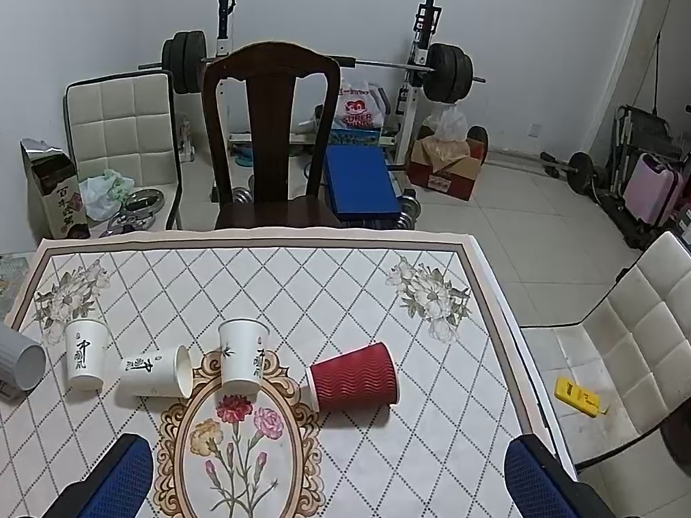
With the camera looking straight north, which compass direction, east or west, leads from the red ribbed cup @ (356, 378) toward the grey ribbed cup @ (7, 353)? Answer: west
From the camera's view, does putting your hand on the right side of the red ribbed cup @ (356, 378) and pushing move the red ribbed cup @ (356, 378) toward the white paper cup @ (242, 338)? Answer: yes
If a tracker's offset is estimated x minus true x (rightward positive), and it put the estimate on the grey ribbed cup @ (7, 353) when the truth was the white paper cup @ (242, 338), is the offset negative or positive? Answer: negative
